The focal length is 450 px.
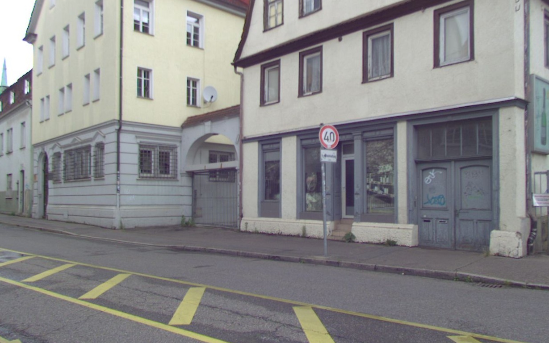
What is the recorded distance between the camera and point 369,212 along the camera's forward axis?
44.8ft

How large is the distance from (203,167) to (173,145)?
7.19 feet

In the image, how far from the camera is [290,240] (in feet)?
47.2

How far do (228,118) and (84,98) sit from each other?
25.9 feet

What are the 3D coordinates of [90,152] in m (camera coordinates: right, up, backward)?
(-8.59, 0.84, -20.64)

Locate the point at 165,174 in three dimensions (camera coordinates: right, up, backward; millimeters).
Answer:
(-5045, -159, -20555)

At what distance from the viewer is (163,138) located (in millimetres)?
20448

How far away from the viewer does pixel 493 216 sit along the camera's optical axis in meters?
11.1

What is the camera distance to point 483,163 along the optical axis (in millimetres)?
11356

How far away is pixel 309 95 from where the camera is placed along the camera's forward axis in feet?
50.2

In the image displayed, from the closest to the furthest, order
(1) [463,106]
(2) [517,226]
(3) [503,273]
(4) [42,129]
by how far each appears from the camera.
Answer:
(3) [503,273]
(2) [517,226]
(1) [463,106]
(4) [42,129]

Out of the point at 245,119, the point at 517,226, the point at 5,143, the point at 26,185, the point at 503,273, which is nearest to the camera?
the point at 503,273

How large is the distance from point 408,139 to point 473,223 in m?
2.81

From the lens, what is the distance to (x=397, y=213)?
12801 mm

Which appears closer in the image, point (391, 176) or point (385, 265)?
point (385, 265)

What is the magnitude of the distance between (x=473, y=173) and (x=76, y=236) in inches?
562

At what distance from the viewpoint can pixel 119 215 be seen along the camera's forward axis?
1875cm

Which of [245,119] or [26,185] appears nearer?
[245,119]

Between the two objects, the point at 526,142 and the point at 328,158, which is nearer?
the point at 526,142

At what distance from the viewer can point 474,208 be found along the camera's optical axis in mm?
11522

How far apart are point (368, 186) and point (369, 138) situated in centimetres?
144

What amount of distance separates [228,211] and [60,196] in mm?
9068

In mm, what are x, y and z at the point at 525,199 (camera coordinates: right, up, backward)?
(6032, -652, -10826)
